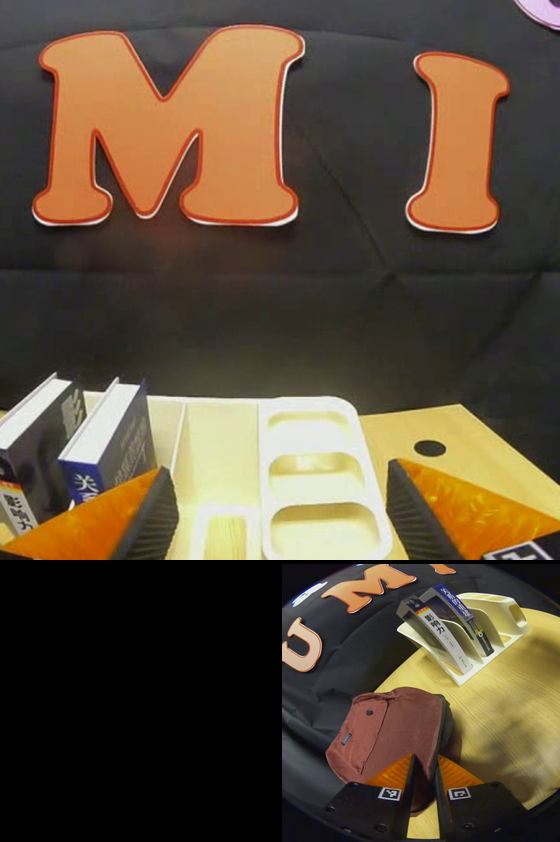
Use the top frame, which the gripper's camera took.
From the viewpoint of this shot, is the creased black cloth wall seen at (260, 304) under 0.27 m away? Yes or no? No
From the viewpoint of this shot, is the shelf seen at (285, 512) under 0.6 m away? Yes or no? Yes
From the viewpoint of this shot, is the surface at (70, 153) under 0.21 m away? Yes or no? No
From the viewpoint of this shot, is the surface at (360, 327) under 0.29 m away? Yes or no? No
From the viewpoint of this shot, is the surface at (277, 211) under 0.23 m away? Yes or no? No
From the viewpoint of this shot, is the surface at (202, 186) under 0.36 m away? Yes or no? No
